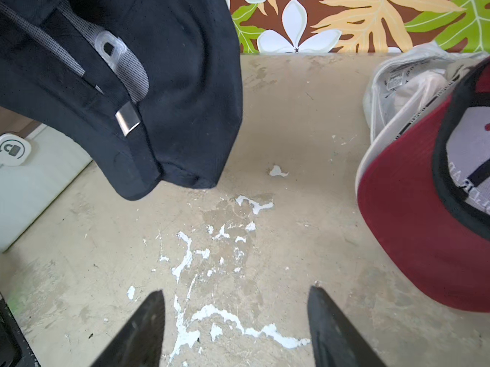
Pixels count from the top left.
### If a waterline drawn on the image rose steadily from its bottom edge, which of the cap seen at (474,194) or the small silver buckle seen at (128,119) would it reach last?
The small silver buckle

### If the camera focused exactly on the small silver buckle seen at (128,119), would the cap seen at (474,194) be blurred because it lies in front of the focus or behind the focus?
Behind the focus

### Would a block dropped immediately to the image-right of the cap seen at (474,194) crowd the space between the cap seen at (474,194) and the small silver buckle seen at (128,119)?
No

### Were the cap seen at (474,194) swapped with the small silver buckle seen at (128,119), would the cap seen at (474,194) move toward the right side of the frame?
No

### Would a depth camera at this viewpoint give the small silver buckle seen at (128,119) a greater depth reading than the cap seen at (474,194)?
No

